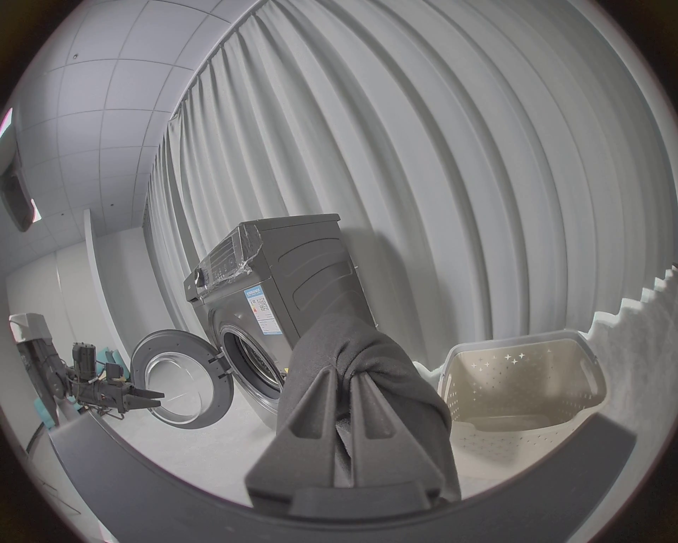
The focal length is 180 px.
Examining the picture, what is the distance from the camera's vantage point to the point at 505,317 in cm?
60.6

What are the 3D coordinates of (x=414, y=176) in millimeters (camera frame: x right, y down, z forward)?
(309, -382, 667)

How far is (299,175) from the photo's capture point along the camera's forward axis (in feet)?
2.848

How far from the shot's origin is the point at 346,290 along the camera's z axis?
23.25 inches

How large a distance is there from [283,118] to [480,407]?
1565 millimetres

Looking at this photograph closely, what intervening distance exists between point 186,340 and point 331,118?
1.137m

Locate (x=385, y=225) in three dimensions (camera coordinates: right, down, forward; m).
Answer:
(0.194, -0.193, 0.749)

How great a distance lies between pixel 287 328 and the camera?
362 millimetres

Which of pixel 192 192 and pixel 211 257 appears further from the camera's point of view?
pixel 192 192

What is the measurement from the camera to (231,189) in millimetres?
1085

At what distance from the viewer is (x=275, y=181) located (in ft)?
3.186

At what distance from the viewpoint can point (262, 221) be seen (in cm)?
37.9

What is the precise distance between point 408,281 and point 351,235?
31.7 centimetres

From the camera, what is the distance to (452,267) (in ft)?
2.254

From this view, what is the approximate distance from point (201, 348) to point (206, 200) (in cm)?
113.7

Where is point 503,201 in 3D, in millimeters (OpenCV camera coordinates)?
(586, -247, 492)

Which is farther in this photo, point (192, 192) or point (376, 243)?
point (192, 192)

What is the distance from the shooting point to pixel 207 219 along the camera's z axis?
1.248m

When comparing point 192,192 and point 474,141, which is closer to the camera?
point 474,141

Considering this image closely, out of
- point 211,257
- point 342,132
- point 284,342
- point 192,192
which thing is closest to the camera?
point 284,342

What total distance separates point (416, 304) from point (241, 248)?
2.312 ft

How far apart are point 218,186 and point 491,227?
1.572 metres

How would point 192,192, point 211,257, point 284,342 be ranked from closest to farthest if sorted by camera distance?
point 284,342, point 211,257, point 192,192
